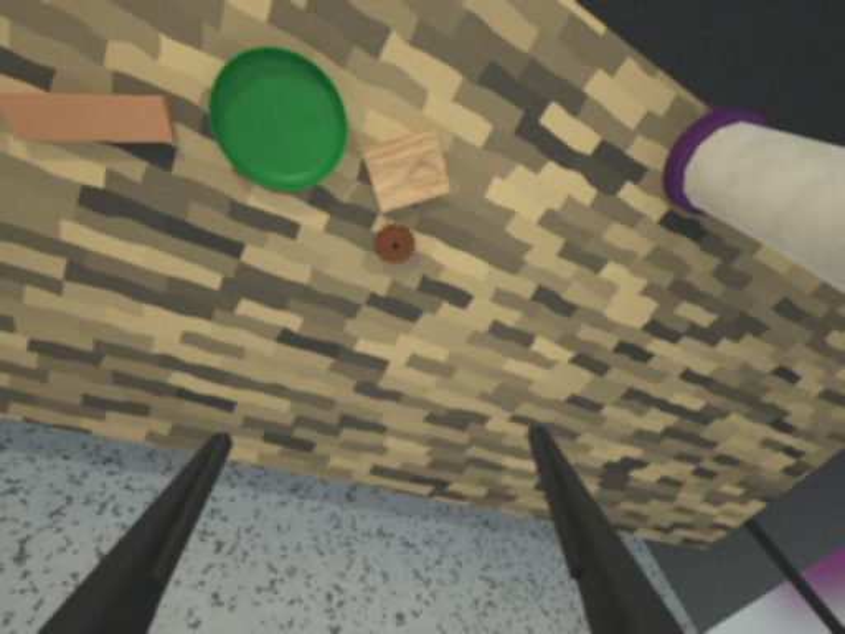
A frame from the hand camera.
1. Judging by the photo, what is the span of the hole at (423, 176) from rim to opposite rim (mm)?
26 millimetres
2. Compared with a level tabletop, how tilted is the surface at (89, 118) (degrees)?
0°
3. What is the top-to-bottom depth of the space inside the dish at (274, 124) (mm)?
12 millimetres
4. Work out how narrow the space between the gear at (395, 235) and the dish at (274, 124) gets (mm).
65 millimetres
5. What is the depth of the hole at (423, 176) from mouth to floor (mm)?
5 millimetres
